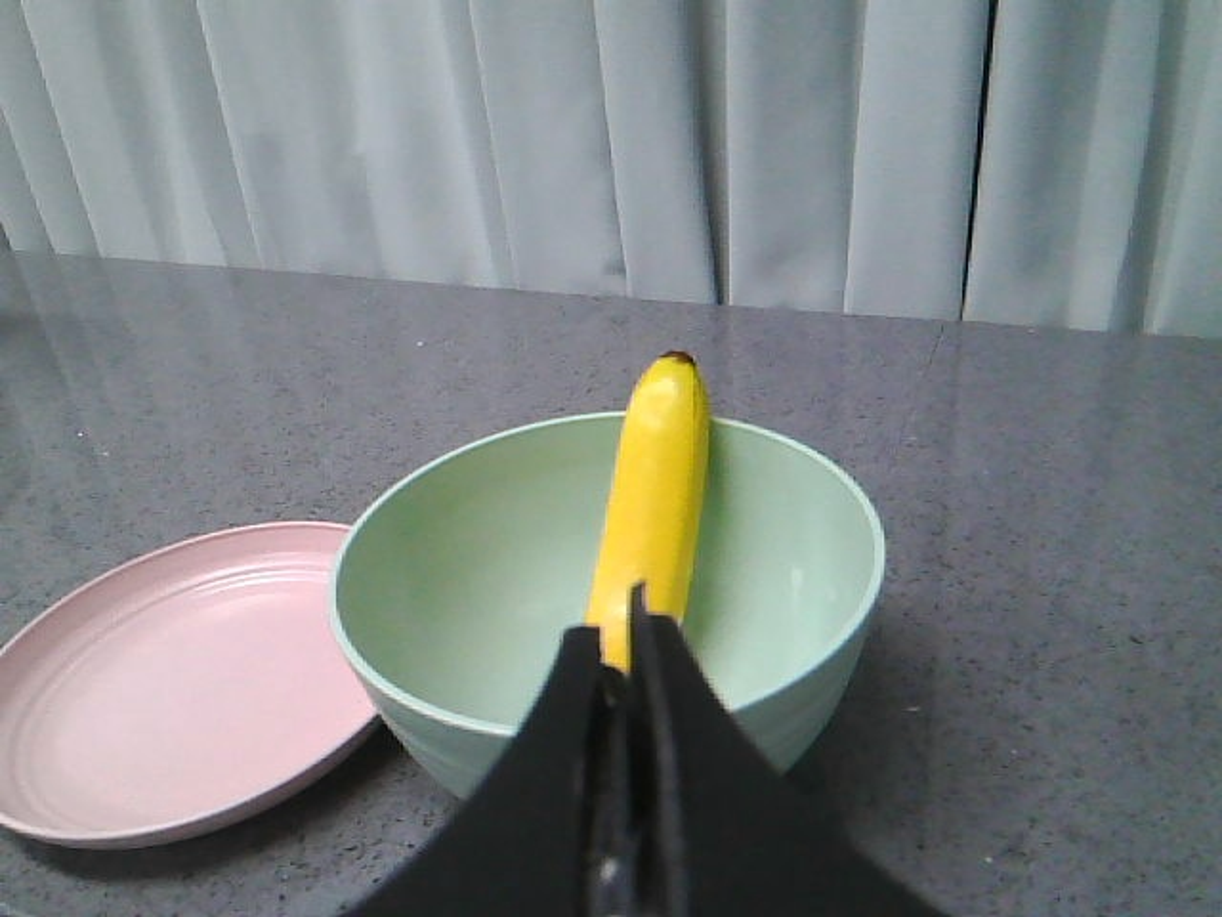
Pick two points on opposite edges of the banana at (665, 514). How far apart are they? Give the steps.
Physical size ≈ 3.8 cm
Endpoints: (608, 503), (698, 521)
Size in the image = √((698 − 608)² + (521 − 503)²) = 92 px
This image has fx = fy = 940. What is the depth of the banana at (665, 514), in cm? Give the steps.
Depth = focal length × physical size ÷ size in the image = 940 × 3.8 ÷ 92 = 38.8 cm
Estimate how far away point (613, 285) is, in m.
0.853
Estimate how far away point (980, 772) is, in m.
0.356
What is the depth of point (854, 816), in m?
0.344
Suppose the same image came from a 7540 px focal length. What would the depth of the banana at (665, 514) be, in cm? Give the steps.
Depth = focal length × physical size ÷ size in the image = 7540 × 3.8 ÷ 92 = 311.4 cm
